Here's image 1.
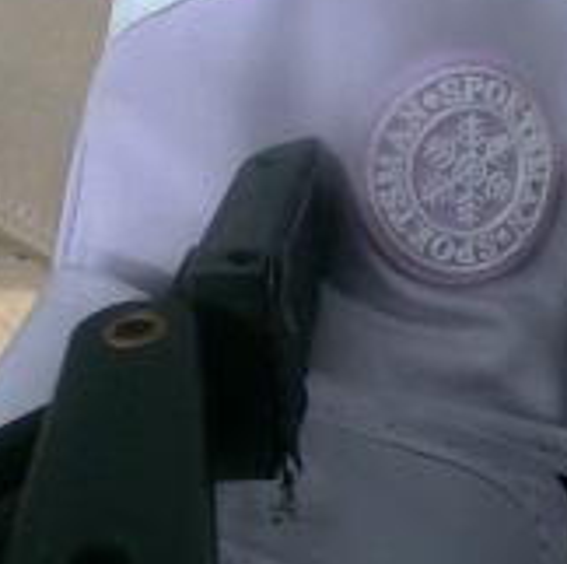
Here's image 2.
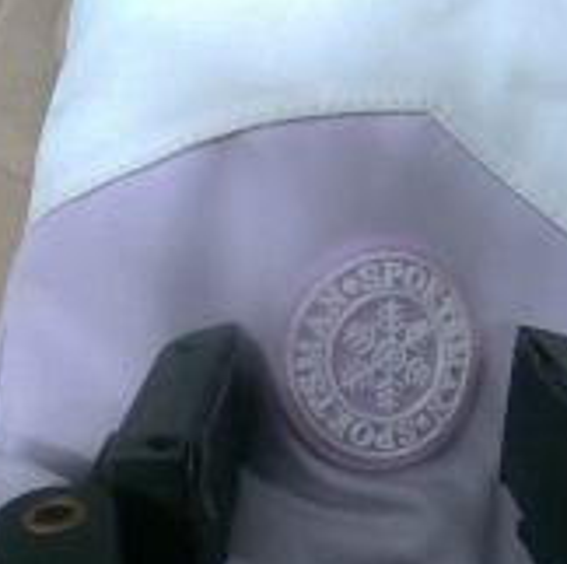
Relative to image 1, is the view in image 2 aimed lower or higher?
Higher.
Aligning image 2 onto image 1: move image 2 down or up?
Up.
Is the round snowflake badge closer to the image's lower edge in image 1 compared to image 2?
No.
